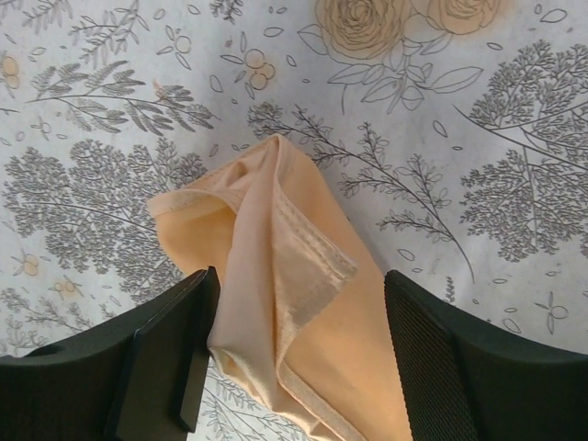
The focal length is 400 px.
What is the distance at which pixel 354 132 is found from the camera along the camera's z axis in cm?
17.8

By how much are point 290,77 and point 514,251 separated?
0.127m

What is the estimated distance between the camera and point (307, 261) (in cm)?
14.4

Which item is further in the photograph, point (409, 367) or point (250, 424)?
point (250, 424)

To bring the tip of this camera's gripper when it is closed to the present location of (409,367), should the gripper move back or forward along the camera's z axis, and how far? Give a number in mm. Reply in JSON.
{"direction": "back", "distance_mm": 31}

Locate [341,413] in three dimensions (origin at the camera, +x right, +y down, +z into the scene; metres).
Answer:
(0.021, 0.087, 0.176)

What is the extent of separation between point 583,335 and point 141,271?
229mm

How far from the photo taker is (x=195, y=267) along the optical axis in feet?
0.628

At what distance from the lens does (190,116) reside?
197 millimetres

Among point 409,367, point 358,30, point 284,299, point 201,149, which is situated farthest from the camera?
point 201,149

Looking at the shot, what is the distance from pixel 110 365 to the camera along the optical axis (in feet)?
0.239

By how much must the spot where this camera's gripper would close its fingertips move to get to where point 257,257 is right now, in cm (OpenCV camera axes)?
(-1.5, -0.7, -0.3)

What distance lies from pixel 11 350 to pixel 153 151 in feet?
0.635

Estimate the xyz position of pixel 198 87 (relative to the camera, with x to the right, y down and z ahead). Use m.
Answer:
(-0.046, -0.064, 0.193)

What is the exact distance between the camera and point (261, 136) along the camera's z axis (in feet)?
0.625

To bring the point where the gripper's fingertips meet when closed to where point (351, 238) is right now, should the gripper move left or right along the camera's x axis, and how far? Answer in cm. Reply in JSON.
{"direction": "right", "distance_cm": 2.5}

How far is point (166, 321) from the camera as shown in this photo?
10.0 centimetres

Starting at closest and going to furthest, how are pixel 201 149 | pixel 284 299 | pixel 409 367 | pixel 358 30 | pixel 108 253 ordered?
pixel 409 367, pixel 284 299, pixel 358 30, pixel 201 149, pixel 108 253

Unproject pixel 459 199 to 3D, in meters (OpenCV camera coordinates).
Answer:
(0.074, -0.009, 0.174)

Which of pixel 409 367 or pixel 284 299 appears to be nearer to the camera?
pixel 409 367

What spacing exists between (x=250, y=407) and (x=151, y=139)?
164 mm

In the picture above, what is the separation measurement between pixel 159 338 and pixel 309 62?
5.25 inches

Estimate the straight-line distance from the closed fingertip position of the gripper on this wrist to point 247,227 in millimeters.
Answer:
26

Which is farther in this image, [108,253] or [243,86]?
[108,253]

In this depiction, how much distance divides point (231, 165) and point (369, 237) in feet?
0.240

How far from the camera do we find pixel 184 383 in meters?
0.114

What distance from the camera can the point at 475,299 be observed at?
0.183m
